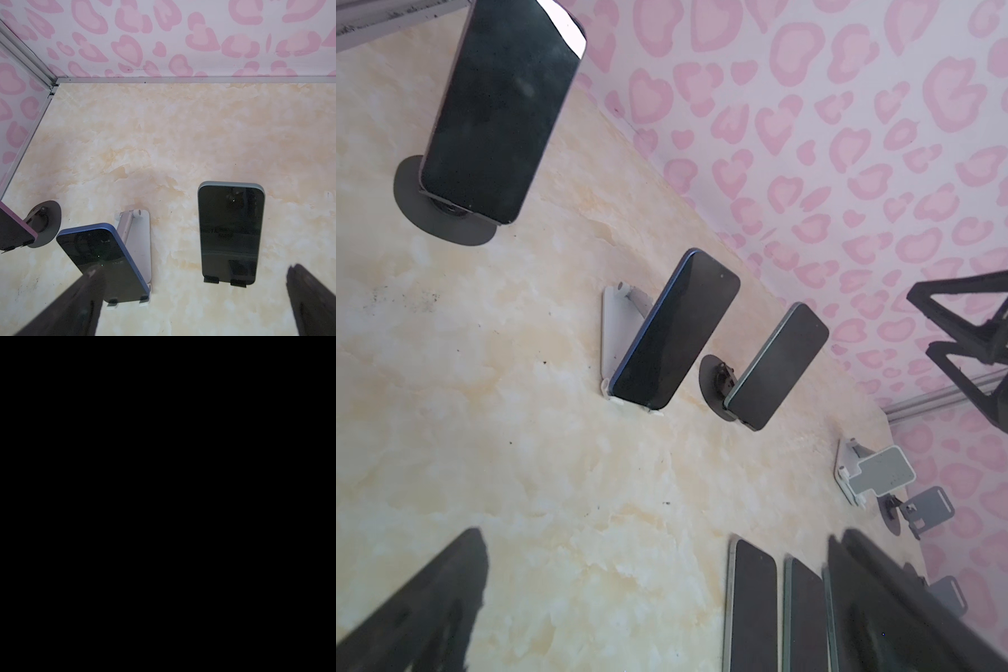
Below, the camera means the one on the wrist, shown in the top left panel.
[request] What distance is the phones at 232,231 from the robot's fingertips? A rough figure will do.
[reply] That's about 15 centimeters.
